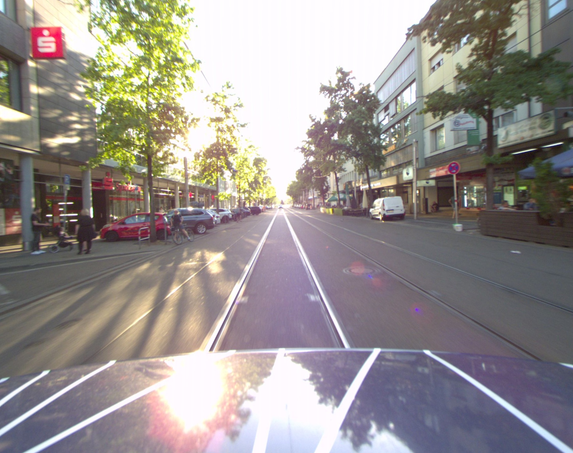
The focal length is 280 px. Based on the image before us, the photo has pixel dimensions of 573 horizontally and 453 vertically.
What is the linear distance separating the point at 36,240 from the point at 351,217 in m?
24.4

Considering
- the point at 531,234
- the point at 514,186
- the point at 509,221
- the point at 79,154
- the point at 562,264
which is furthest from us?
the point at 514,186

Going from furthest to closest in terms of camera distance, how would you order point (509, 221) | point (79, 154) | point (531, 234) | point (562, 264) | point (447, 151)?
point (447, 151) → point (79, 154) → point (509, 221) → point (531, 234) → point (562, 264)

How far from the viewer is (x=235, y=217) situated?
3225 centimetres

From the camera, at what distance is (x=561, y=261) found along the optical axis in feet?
23.1

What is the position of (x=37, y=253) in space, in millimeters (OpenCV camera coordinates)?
(-9284, 970, 10420)

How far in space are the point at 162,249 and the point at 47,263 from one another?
3.93m

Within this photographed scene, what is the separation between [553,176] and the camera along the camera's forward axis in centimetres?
814

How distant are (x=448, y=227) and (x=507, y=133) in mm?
5289

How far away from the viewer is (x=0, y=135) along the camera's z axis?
9505 millimetres

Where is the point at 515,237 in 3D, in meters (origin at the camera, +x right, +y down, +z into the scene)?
(7.67, 0.34, 9.64)

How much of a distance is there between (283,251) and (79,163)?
11.2 metres

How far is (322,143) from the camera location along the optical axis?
27.1m

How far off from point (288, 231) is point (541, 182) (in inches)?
460

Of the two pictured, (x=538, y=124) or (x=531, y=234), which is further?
(x=538, y=124)

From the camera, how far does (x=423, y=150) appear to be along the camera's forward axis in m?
25.2

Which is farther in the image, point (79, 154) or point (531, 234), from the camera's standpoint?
point (79, 154)

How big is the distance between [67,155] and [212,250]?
8.38 meters

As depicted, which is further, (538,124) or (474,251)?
(538,124)

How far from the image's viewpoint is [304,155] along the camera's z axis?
57076 mm

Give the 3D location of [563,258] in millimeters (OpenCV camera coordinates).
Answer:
(7015, 792, 7328)

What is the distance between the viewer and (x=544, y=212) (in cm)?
824

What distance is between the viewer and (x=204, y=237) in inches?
658
